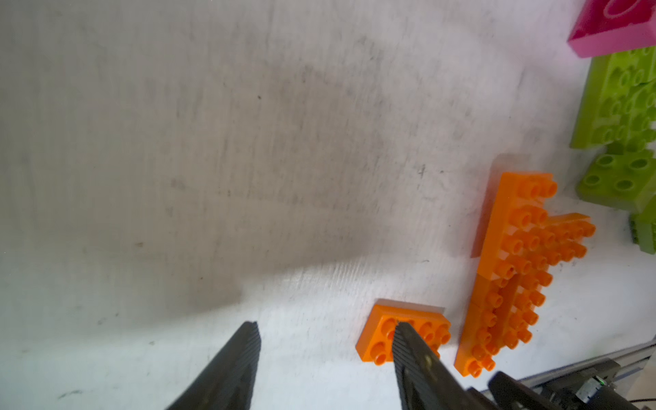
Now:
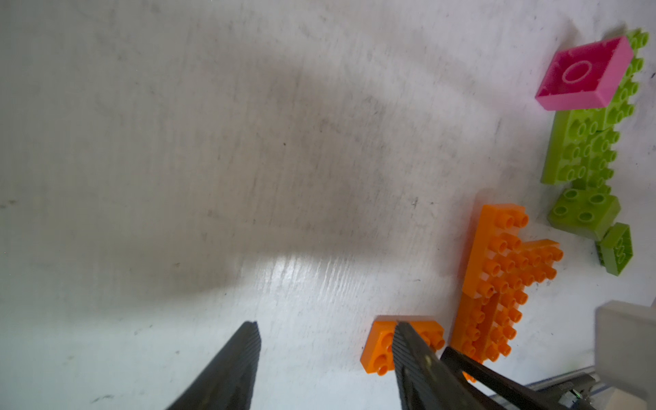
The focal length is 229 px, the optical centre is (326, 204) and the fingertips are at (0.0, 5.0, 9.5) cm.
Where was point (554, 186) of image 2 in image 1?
[586, 151]
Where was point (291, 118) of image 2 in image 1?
[266, 63]
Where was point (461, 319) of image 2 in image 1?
[475, 304]
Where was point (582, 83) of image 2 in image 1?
[629, 16]
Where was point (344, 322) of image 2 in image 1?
[342, 307]
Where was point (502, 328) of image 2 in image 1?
[522, 312]
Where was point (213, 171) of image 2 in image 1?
[173, 131]
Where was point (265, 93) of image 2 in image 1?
[230, 31]
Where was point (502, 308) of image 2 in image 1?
[523, 290]
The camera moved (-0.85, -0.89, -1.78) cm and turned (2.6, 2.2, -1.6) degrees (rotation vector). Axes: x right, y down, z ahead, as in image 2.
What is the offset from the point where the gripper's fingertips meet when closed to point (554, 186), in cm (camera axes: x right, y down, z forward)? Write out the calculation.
Same point in image 1: (586, 151)
Lens distortion: small, but non-square pixels can throw off triangulation
Depth by eye ≈ 20.0 cm
Right of the camera = (x - centre x) * depth / focal length = (554 - 326) * 20.0 / 229 = 19.9 cm
Down from the camera = (y - centre y) * depth / focal length = (186 - 204) * 20.0 / 229 = -1.6 cm
Offset = (right, down, depth) - fingertips = (19.9, -1.6, 20.0) - (0.0, 5.0, 9.5) = (19.9, -6.6, 10.5) cm
Between the fingers? no
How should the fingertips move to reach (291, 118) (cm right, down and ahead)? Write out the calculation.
Same point in image 1: (266, 63)
Lens distortion: small
Corrected for the turn = (266, 63) rotated by (-2.6, -2.2, 1.6) degrees = (262, 74)
Parallax in y = 74 - 118 = -44 px
Pixels from centre = 74 - 204 = -130 px
Depth = (focal length * move down - pixels from centre * move ahead) / parallax = (229 * (-0.89) - (-130) * (-1.78)) / (-44) = (-203.81 - 231.4) / (-44) = -435.21 / (-44) = 9.9 cm
Right of the camera ≈ -1.5 cm
Down from the camera ≈ -3.5 cm
Offset = (right, down, depth) - fingertips = (-1.5, -3.5, 9.9) - (0.0, 5.0, 9.5) = (-1.5, -8.5, 0.4) cm
Between the fingers? no
